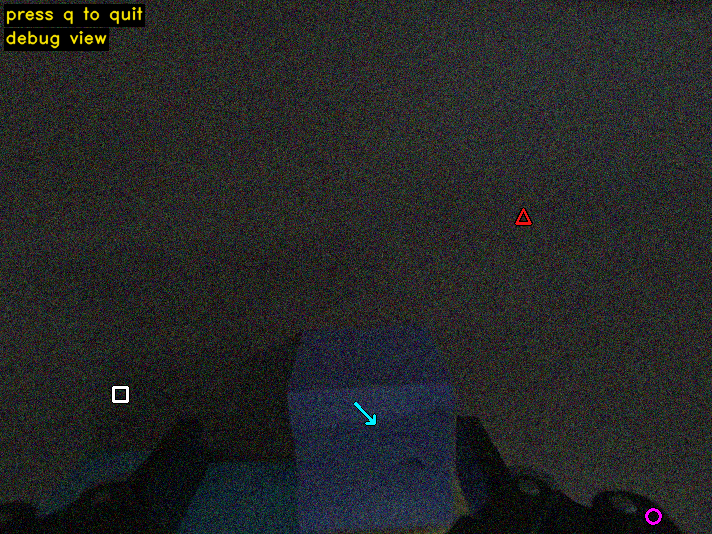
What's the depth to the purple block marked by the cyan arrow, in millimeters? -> 150 millimeters.
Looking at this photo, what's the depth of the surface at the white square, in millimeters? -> 212 millimeters.
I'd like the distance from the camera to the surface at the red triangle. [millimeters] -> 198 millimeters.
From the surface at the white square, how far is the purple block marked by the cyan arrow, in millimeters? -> 139 millimeters.
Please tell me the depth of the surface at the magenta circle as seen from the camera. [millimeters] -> 91 millimeters.
